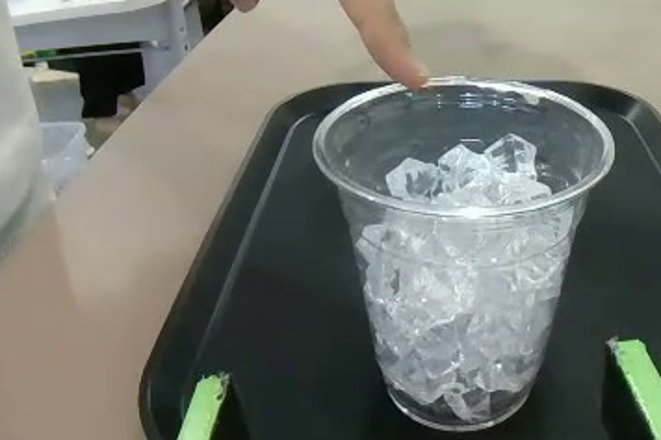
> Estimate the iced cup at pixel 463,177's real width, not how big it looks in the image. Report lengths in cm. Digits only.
7.4
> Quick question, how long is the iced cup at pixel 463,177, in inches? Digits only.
4.5
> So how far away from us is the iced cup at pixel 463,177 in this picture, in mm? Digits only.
233
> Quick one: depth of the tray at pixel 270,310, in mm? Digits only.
296
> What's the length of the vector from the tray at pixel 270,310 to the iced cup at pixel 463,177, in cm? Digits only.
12.2
